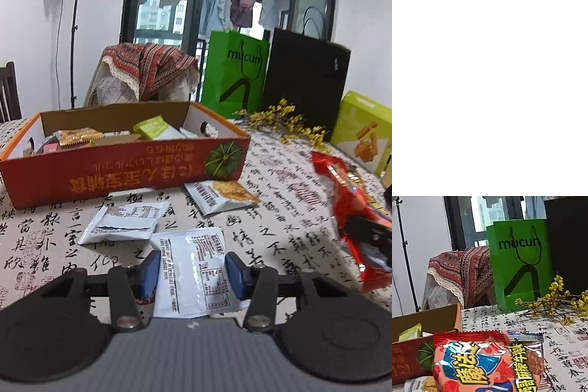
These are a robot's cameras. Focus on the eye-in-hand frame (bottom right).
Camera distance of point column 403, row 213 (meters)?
1.83
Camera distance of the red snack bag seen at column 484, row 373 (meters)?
0.13
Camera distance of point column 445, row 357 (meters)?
0.15
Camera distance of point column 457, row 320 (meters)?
0.37
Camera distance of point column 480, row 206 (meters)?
2.21
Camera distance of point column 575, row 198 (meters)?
0.58
